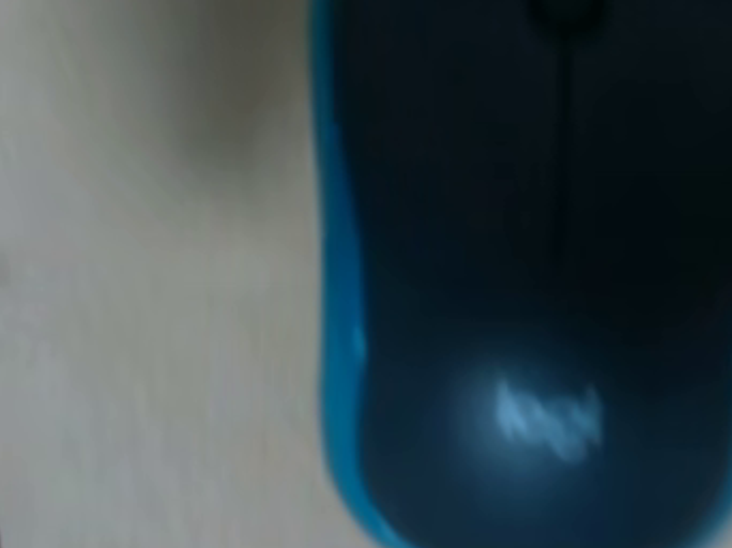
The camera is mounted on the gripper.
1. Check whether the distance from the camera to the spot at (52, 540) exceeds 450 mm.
no
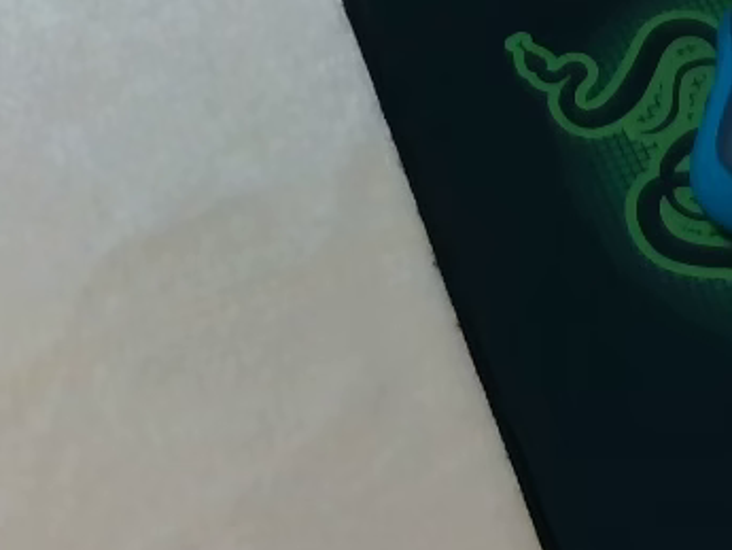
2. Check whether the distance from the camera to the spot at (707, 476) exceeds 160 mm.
yes
